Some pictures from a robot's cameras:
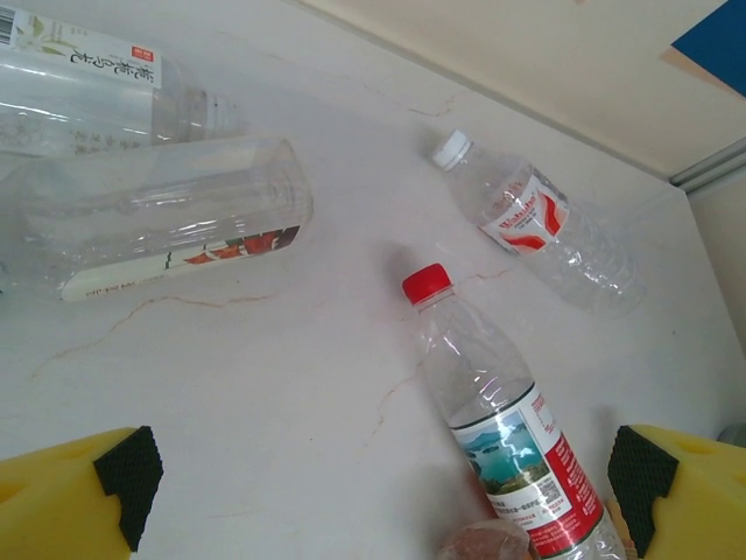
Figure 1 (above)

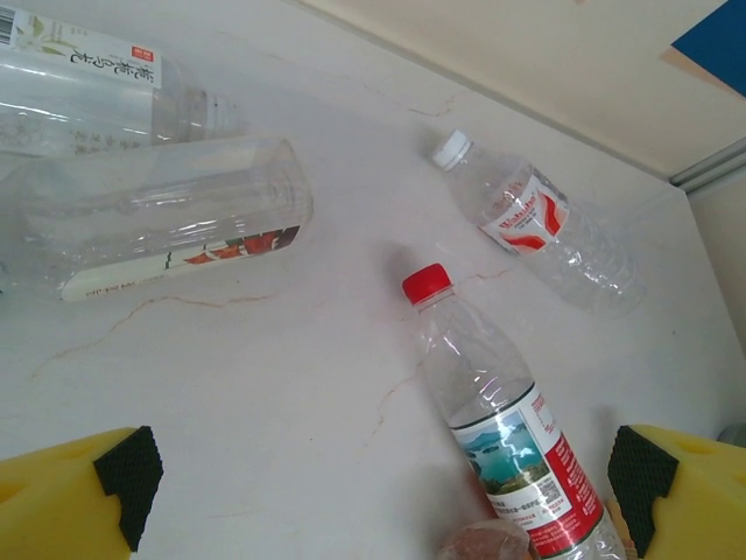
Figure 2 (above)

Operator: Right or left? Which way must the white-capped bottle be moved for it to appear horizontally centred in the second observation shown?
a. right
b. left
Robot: b
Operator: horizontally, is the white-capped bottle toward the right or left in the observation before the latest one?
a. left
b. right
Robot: b
